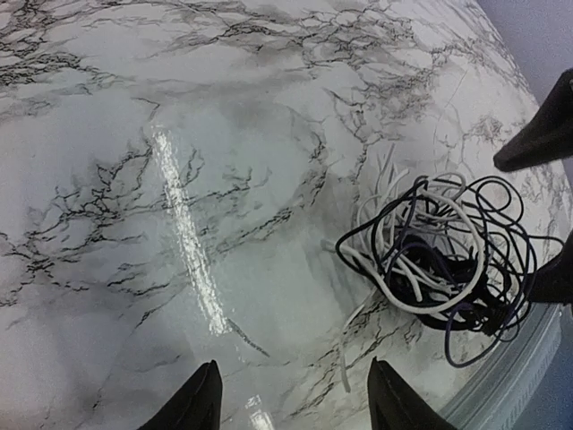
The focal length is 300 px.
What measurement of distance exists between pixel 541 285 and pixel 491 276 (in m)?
0.126

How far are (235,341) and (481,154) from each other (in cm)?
29.5

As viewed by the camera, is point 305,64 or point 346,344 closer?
point 346,344

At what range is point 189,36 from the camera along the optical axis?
16.4 centimetres

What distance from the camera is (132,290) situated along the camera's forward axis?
12.4cm

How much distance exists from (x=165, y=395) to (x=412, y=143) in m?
0.237

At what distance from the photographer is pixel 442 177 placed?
0.229 m

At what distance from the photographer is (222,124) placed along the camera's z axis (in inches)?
6.33

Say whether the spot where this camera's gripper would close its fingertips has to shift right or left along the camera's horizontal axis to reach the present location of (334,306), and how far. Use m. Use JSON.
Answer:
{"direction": "right", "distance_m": 0.023}

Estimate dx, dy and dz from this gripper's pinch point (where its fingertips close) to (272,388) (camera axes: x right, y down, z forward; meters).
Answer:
(-0.011, 0.034, 0.048)

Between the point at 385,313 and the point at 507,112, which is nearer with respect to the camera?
the point at 385,313

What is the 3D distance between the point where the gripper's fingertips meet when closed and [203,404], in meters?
0.033

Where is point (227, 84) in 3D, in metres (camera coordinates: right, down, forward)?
(-0.039, -0.082, 0.168)

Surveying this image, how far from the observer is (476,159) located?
0.265 metres

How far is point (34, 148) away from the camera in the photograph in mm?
114

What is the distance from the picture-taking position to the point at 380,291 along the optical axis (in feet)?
0.589

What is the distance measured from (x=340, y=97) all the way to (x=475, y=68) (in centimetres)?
28.7

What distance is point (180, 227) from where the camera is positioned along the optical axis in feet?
0.460

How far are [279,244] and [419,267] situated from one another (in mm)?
83

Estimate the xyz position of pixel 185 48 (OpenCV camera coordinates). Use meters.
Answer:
(-0.067, -0.108, 0.161)

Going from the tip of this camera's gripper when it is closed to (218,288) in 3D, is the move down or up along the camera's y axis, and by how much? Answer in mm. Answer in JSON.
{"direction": "up", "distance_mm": 21}

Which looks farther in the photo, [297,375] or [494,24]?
[494,24]

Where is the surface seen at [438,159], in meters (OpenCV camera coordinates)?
(0.125, -0.053, 0.235)

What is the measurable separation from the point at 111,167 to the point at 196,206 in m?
0.049

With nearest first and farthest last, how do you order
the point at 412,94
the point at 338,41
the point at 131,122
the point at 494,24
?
the point at 131,122 < the point at 338,41 < the point at 412,94 < the point at 494,24

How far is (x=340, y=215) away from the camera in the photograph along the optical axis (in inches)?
7.07

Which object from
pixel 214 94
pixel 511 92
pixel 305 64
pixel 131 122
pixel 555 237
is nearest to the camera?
pixel 131 122
